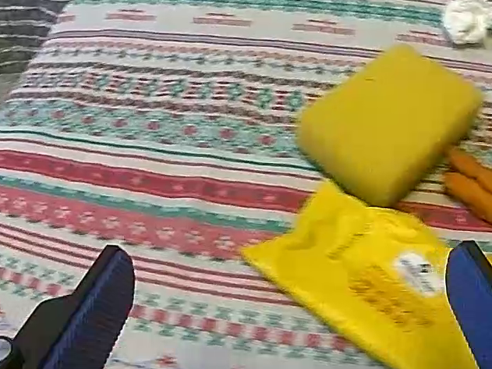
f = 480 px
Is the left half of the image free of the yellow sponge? yes
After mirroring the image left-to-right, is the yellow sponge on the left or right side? left
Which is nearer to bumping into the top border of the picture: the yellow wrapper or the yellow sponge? the yellow sponge
